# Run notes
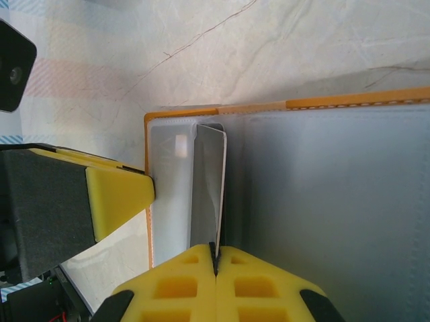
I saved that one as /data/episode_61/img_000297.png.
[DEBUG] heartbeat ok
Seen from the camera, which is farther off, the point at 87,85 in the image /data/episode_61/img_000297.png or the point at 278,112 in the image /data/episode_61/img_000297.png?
The point at 87,85 in the image /data/episode_61/img_000297.png.
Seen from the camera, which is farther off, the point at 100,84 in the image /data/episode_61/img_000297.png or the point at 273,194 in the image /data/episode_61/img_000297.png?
The point at 100,84 in the image /data/episode_61/img_000297.png.
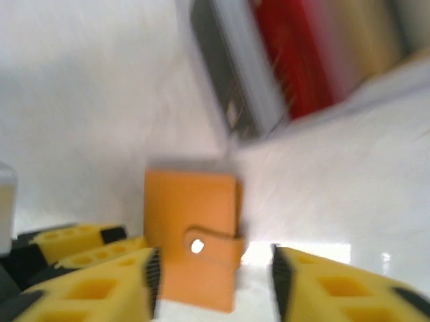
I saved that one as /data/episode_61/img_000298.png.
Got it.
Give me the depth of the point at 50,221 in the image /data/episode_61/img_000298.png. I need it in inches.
10.0 inches.
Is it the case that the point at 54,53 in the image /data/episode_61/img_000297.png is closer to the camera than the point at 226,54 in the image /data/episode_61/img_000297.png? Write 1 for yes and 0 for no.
0
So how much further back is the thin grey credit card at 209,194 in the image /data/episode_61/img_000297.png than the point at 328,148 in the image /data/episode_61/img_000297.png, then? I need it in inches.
0.9 inches.
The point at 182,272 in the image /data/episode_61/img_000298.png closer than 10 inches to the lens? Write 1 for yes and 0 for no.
1
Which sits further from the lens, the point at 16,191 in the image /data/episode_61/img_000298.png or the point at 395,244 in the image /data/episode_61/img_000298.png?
The point at 16,191 in the image /data/episode_61/img_000298.png.
